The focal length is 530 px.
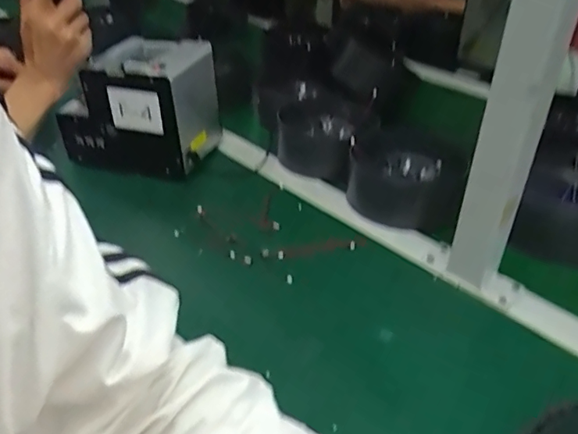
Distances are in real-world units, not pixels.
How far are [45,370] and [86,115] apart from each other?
0.485 metres

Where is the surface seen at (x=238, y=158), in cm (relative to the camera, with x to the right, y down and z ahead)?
(-7.2, -8.5, 76.4)

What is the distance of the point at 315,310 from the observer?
1.725ft

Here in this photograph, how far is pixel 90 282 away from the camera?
0.299 meters

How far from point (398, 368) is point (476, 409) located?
0.070m

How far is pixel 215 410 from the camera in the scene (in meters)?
0.335

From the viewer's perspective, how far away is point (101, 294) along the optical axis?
0.300 m

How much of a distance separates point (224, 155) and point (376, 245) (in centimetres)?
28.8

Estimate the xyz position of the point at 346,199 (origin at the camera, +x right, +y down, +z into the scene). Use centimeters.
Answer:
(7.2, -2.2, 66.3)

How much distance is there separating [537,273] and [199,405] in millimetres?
767

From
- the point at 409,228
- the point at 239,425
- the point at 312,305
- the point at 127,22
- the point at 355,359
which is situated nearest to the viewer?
the point at 239,425

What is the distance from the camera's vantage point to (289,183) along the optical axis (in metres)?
0.712

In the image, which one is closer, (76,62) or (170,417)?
(170,417)

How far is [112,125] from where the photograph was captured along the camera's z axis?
0.678 metres

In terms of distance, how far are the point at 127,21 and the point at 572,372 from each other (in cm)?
111.3

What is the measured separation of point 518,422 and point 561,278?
1.868ft

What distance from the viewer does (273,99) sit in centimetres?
87.4

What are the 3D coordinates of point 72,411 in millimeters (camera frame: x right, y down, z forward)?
(-130, 117, 319)

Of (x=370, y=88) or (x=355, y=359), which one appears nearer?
(x=355, y=359)

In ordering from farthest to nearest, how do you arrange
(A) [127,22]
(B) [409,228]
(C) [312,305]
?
(A) [127,22] > (B) [409,228] > (C) [312,305]

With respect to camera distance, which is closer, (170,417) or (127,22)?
(170,417)

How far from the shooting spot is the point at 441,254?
0.576 metres

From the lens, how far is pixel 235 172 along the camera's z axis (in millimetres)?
751
